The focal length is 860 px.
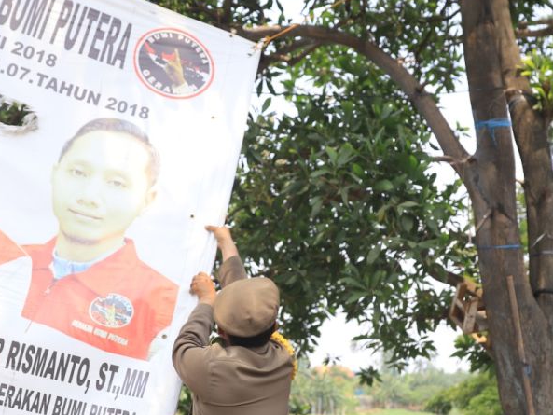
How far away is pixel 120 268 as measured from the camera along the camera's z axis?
3.64 metres

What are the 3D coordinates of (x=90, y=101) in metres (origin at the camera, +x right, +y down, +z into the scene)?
(-0.81, -0.46, 3.76)

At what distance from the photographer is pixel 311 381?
3639 cm

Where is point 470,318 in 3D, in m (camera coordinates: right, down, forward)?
(1.35, 0.77, 5.92)

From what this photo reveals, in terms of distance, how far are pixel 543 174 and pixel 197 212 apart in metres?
3.13

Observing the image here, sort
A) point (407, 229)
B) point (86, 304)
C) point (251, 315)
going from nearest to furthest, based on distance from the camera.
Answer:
1. point (251, 315)
2. point (86, 304)
3. point (407, 229)

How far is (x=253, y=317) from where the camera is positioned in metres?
2.69

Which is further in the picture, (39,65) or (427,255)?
(427,255)

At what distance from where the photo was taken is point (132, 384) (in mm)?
3490

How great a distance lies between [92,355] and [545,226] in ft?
11.6

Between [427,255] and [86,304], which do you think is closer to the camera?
[86,304]

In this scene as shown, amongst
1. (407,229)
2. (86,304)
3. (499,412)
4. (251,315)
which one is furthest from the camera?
(499,412)

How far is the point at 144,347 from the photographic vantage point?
355 centimetres

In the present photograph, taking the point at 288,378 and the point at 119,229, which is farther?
the point at 119,229

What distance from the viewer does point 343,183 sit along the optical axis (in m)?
5.34

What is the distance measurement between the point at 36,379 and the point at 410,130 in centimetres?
350

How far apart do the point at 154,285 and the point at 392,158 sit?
224 centimetres

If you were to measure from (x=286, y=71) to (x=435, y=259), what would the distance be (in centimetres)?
224

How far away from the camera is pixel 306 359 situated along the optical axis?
265 inches

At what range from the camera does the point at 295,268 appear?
223 inches

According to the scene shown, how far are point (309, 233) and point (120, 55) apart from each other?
7.25ft

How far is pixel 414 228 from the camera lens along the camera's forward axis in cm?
536

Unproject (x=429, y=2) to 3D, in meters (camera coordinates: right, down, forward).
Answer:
(1.25, -1.67, 7.06)
